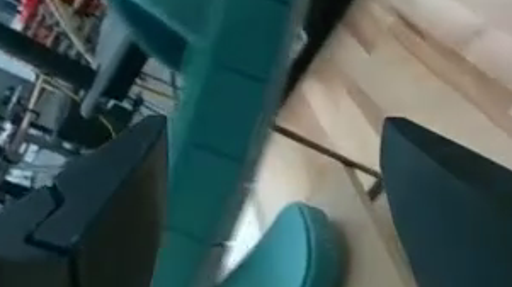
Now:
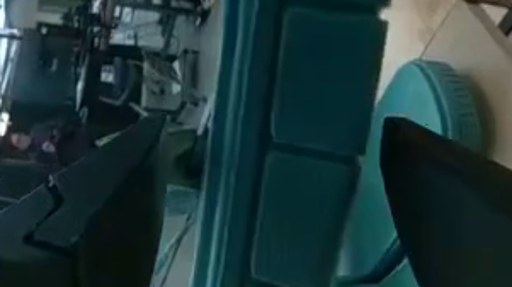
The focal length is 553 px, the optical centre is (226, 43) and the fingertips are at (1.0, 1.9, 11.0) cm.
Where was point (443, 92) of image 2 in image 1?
[313, 229]
